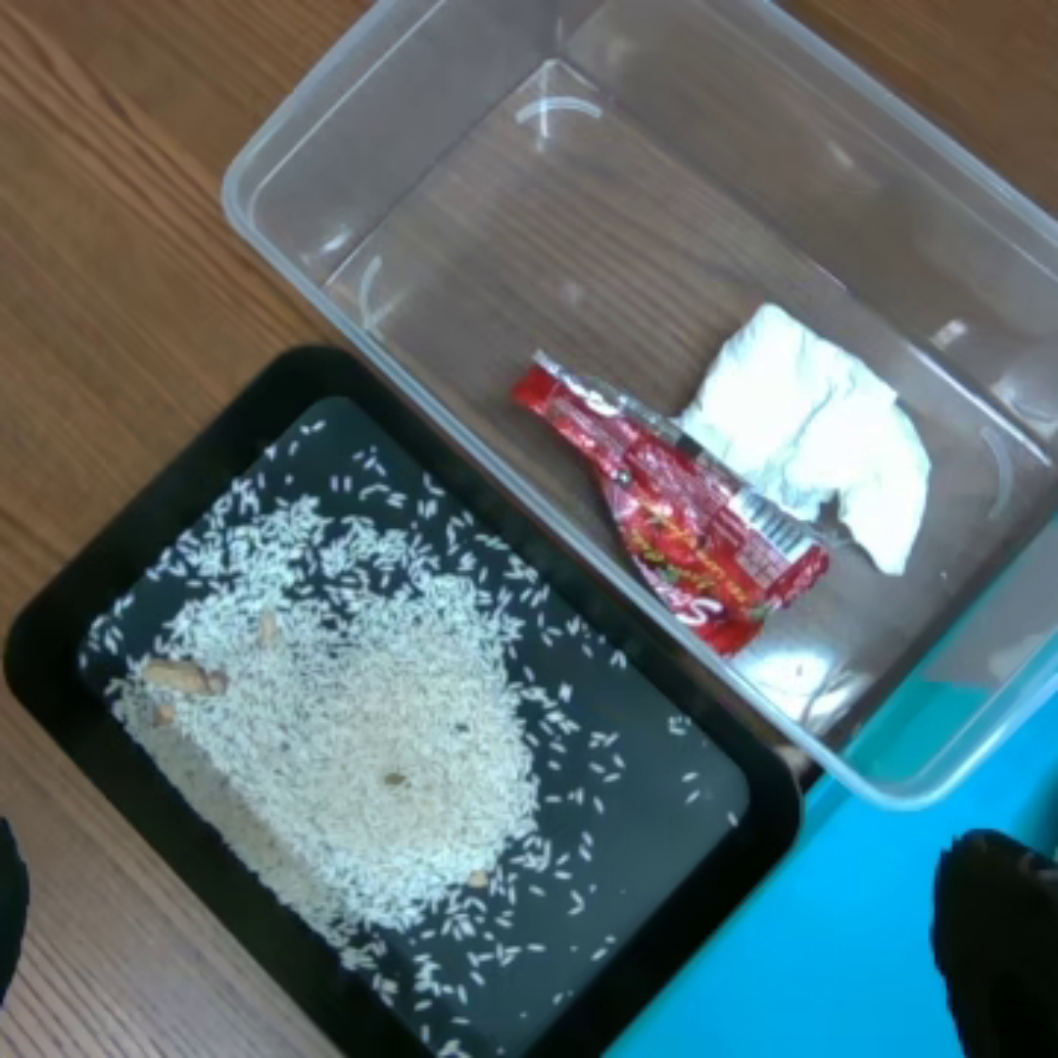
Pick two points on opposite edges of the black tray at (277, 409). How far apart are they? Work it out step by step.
Physical size ≈ 28.5 cm
Opposite edges: (150, 485), (651, 994)
Apparent size = √((651 − 150)² + (994 − 485)²) = 714 px
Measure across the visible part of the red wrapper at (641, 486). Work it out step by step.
Physical size ≈ 13.2 cm
Opposite edges: (520, 383), (781, 606)
Apparent size = √((781 − 520)² + (606 − 383)²) = 343 px
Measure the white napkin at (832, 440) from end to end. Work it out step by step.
Physical size ≈ 9.8 cm
Opposite edges: (715, 365), (925, 500)
Apparent size = √((925 − 715)² + (500 − 365)²) = 250 px
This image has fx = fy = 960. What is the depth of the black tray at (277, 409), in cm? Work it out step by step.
Distance from the camera = focal length × physical size ÷ apparent size = 960 × 28.5 ÷ 714 = 38.3 cm
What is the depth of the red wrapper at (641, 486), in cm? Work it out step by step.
Distance from the camera = focal length × physical size ÷ apparent size = 960 × 13.2 ÷ 343 = 36.9 cm
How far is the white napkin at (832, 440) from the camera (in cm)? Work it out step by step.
Distance from the camera = focal length × physical size ÷ apparent size = 960 × 9.8 ÷ 250 = 37.6 cm
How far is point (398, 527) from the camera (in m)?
0.410
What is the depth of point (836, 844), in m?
0.381
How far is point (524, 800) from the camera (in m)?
0.390
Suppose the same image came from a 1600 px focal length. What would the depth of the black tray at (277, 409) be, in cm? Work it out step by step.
Distance from the camera = focal length × physical size ÷ apparent size = 1600 × 28.5 ÷ 714 = 63.9 cm
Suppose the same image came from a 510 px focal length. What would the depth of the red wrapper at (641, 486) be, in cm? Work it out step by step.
Distance from the camera = focal length × physical size ÷ apparent size = 510 × 13.2 ÷ 343 = 19.6 cm
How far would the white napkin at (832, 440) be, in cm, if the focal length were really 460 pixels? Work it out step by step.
Distance from the camera = focal length × physical size ÷ apparent size = 460 × 9.8 ÷ 250 = 18.0 cm
